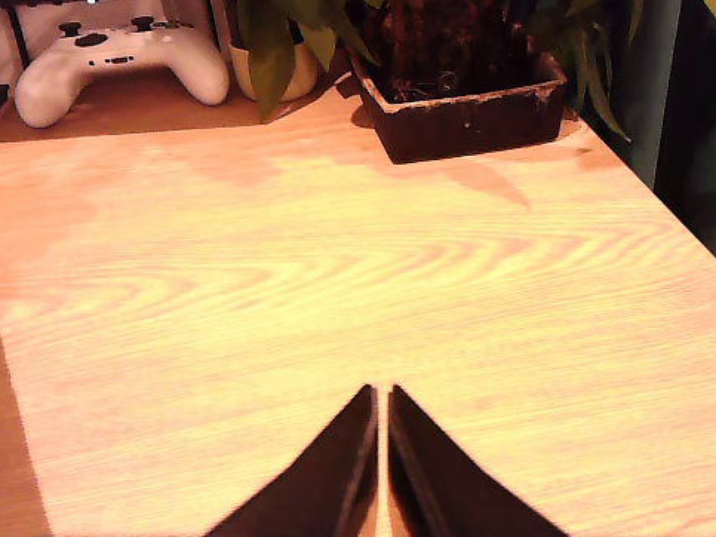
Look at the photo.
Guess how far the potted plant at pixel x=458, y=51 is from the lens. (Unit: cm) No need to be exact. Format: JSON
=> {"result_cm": 49}
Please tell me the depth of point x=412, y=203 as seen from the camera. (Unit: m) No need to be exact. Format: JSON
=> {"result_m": 0.41}
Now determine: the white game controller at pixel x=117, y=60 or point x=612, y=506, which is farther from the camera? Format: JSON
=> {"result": "white game controller at pixel x=117, y=60"}
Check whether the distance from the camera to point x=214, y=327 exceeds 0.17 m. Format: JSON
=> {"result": true}
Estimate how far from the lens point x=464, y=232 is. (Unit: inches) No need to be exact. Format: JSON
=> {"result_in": 15}
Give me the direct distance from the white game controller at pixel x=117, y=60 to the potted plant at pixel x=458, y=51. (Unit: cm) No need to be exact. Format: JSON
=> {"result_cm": 26}
